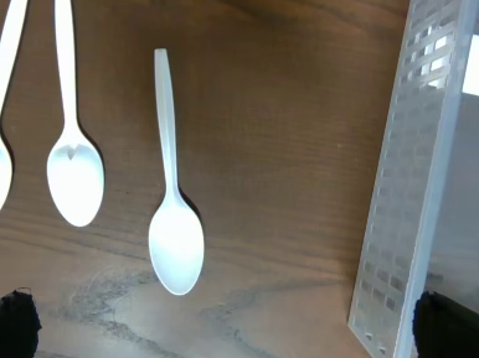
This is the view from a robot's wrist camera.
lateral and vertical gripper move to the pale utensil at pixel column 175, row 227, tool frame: 0.03 meters to the left and 0.09 meters down.
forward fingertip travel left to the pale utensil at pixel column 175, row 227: 0.17 meters.
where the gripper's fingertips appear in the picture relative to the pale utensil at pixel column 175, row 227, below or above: Below.
